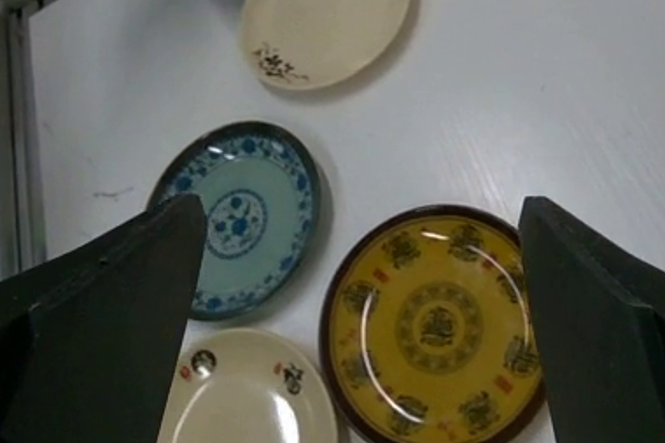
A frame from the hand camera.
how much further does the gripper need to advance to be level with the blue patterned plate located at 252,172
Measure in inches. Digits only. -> 8.8
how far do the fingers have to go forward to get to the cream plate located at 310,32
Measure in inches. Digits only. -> 13.2
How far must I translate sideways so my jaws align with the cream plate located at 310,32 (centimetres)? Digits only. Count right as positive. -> -5.8
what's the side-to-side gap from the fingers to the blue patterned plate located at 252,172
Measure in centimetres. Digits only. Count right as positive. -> -9.7
